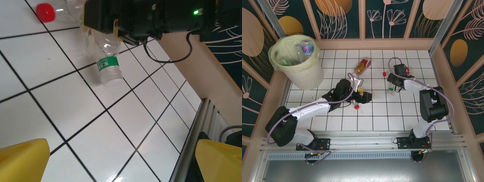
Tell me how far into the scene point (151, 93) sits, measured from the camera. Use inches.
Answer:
16.2
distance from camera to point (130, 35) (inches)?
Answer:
9.6
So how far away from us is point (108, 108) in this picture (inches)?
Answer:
12.1
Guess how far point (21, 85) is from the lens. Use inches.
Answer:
9.1
